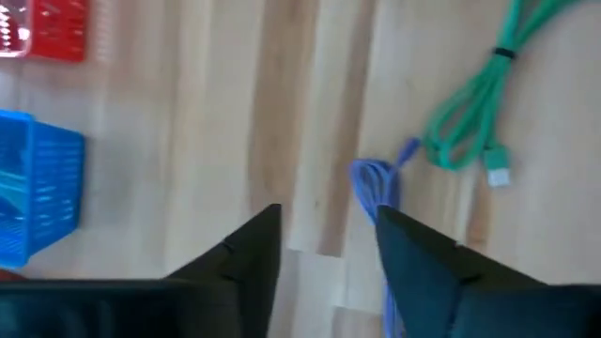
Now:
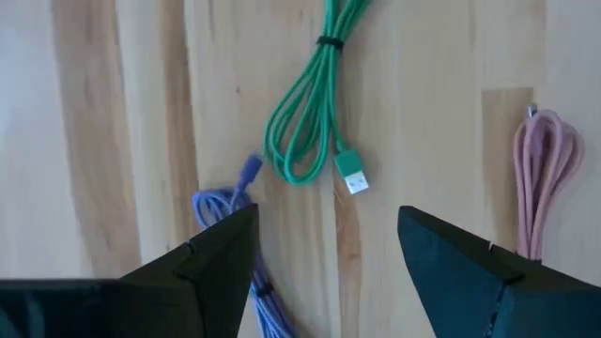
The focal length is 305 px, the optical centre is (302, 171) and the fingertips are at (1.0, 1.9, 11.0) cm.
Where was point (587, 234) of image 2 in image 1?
out of view
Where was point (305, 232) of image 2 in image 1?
[440, 213]
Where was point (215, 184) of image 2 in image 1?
[372, 156]
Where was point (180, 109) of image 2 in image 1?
[355, 89]
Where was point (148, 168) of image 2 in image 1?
[317, 132]
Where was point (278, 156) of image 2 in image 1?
[437, 143]
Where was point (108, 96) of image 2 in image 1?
[296, 67]
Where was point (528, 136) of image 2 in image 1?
out of view
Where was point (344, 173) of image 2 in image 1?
[489, 167]
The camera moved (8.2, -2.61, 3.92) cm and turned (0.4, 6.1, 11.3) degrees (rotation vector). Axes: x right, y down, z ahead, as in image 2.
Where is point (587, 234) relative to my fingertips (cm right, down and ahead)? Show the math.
In image 1: out of view, so can't triangulate
Depth: about 19.0 cm
Right of the camera: about 18.0 cm
Down from the camera: about 3.9 cm
Offset = (right, down, depth) - fingertips = (18.0, 3.9, 19.0) - (1.0, 1.9, 11.0) = (17.0, 2.0, 8.0) cm
Is that point where the fingertips would close? no
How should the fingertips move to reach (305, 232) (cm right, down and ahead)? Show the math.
In image 1: (440, 213)
Lens distortion: small
Without the rotation = (440, 213) rotated by (-0.4, -6.1, -11.3) degrees = (408, 190)
Shift in x = 408 - 305 = 103 px
Pixels from centre = 408 - 302 = 106 px
Depth = (focal length * move right - pixels from centre * move ahead) / shift = (305 * 8.2 - 106 * 3.92) / 103 = (2501 - 415.52) / 103 = 2085.48 / 103 = 20.2 cm
Right of the camera = (x - centre x) * depth / focal length = (305 - 302) * 20.2 / 305 = 0.2 cm
Down from the camera = (y - centre y) * depth / focal length = (232 - 171) * 20.2 / 305 = 4.0 cm
Offset = (right, down, depth) - fingertips = (0.2, 4.0, 20.2) - (1.0, 1.9, 11.0) = (-0.8, 2.1, 9.2) cm
Is that point where the fingertips would close? no
